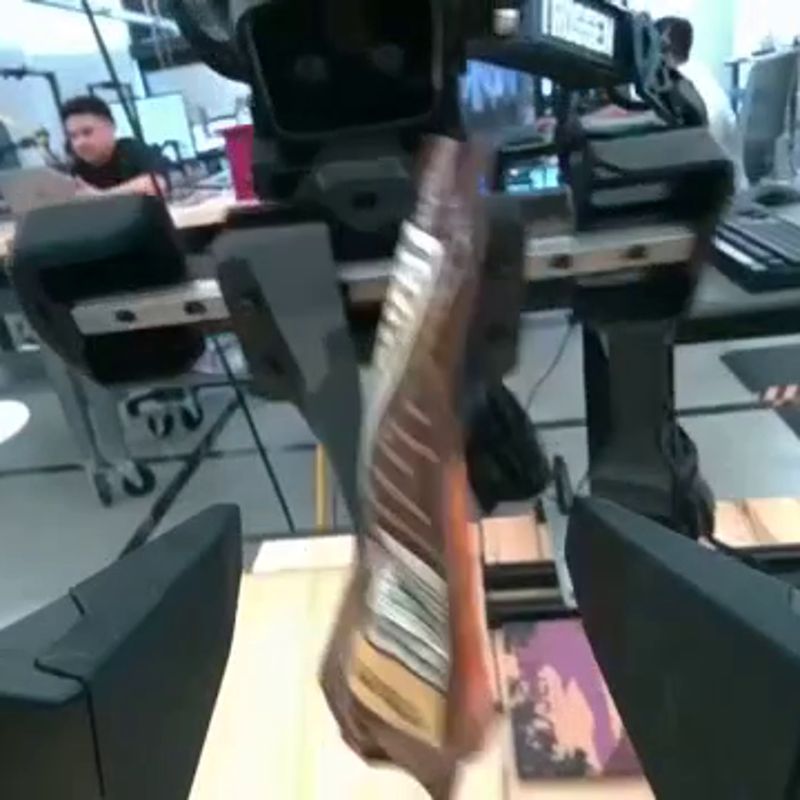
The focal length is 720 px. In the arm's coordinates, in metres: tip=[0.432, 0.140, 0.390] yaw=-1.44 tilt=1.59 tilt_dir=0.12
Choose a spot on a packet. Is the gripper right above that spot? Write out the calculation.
Packet: at (403, 663)
Where the gripper would land: (450, 720)
Gap right in the image ≈ -0.006 m
Gap up in the image ≈ 0.007 m
Image right, in the arm's axes = (cos(yaw), sin(yaw)) = (cos(-1.44), sin(-1.44)) = (0.130, -0.991)
Image up, in the arm's axes = (-sin(yaw), cos(yaw)) = (0.991, 0.130)
Move = gap right × image right + gap up × image up = -0.006 × (0.130, -0.991) + 0.007 × (0.991, 0.130) = (0.006, 0.007) m
Goal = tip + move = (0.432, 0.140) + (0.006, 0.007) = (0.438, 0.147) m
Distance to move = √(0.006² + 0.007²) = 0.009 m
Lined up (within 0.02 m)? 0.009 < 0.02, so yes
